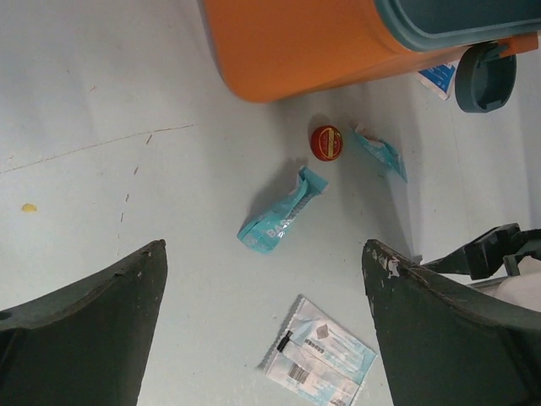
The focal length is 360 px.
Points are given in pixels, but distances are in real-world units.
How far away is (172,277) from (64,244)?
0.201 ft

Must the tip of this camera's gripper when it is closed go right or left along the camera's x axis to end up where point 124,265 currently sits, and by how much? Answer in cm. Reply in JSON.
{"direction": "left", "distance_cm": 4.3}

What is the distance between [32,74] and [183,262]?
0.125m

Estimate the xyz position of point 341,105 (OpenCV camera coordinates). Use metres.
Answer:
(0.056, -0.076, 0.284)

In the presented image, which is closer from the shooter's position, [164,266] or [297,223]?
[164,266]

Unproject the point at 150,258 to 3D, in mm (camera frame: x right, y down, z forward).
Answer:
(-42, 19, 126)

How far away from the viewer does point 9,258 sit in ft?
0.561

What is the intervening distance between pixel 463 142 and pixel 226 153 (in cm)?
27.4

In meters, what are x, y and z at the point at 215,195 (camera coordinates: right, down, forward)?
(-0.035, -0.004, 0.228)

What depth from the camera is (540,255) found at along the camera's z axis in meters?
0.233

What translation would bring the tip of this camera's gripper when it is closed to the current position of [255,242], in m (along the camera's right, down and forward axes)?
(-0.007, 0.007, 0.092)

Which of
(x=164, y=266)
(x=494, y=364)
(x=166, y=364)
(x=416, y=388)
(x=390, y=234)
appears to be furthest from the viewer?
(x=390, y=234)

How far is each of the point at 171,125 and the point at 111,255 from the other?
0.264ft

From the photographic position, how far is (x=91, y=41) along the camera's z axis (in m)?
0.188

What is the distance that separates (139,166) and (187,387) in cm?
13.7

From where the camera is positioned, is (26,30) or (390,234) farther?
(390,234)

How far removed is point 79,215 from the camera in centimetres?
18.7

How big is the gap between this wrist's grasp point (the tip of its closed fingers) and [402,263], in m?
0.057

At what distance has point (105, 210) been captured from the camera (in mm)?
193

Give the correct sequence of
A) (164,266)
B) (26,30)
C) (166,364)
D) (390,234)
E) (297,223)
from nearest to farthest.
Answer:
(164,266) < (26,30) < (166,364) < (297,223) < (390,234)

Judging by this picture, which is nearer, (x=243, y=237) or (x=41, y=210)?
(x=41, y=210)

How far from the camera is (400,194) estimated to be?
0.325 m

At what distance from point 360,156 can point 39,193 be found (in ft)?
0.735

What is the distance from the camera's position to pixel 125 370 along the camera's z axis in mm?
105

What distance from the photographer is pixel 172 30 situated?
21.0cm

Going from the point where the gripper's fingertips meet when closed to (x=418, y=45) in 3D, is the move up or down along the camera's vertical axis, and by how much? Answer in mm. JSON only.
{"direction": "up", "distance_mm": 75}

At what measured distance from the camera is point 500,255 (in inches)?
9.39
